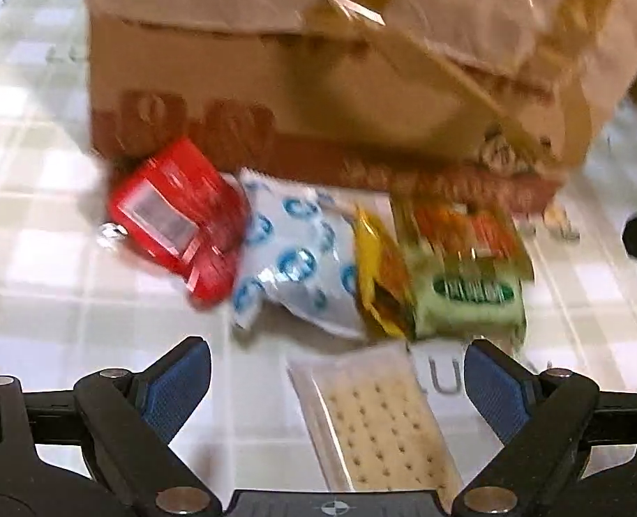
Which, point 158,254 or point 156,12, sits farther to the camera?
point 158,254

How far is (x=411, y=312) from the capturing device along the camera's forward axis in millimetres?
240

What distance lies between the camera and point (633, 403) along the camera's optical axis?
0.084 meters

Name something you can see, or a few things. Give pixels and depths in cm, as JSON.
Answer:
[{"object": "cracker pack", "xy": [378, 422], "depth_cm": 19.9}]

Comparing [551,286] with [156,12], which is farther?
[551,286]

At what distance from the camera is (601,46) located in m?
0.222

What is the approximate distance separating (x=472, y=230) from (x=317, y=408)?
0.150m

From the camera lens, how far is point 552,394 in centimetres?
8.9

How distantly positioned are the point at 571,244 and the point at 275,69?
222mm

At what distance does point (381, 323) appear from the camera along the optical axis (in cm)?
22.6

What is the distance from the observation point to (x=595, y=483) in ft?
0.196

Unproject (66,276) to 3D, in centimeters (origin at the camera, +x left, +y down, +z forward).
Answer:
(11.5, 1.0, 22.0)

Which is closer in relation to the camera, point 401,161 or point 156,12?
point 156,12

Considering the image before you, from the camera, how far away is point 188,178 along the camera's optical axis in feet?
0.823

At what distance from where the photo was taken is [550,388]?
3.78 inches

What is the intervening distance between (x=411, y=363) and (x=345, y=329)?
3.5 cm

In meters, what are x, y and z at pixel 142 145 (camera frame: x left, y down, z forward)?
(0.092, -0.058, 0.257)

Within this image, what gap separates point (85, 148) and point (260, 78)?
4.50 inches
